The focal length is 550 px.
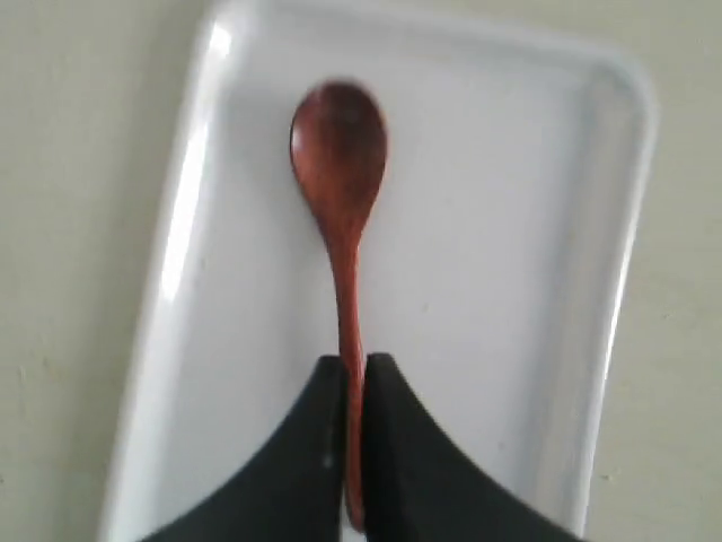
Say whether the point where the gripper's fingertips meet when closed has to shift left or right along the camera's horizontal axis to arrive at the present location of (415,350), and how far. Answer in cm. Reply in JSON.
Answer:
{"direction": "right", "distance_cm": 2.6}

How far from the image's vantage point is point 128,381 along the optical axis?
253mm

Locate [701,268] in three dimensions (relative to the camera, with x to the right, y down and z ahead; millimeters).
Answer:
(147, 9, 242)

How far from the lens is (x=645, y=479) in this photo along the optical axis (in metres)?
0.238

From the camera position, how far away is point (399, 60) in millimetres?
249

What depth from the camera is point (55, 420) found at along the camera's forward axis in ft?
0.834

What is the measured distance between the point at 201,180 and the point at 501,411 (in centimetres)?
16.7

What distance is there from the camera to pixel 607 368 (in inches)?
9.40

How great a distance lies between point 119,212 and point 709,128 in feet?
0.867

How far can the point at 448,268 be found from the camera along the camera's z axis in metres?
0.248

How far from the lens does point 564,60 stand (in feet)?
0.794

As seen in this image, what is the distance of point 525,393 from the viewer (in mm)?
244

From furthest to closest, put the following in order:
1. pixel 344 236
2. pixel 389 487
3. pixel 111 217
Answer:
pixel 111 217 > pixel 344 236 > pixel 389 487

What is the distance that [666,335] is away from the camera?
0.791 feet

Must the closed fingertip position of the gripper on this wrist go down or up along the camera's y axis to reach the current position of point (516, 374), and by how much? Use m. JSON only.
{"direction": "down", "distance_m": 0.024}

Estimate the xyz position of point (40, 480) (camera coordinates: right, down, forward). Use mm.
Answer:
(-144, 105, 253)

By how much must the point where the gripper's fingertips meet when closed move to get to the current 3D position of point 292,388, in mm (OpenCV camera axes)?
(-29, 31, 129)

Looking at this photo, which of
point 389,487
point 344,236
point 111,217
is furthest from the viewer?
point 111,217

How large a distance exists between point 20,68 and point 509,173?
22.9 cm

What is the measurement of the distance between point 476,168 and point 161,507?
205mm

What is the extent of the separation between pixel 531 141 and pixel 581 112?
0.025m

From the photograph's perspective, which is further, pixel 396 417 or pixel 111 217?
pixel 111 217

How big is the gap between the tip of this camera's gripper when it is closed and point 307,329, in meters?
0.132

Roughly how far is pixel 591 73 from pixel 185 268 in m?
0.197

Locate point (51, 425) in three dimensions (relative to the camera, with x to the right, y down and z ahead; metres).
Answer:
(-0.139, 0.080, 0.254)

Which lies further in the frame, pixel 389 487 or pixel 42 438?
pixel 42 438

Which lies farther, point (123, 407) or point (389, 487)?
point (123, 407)
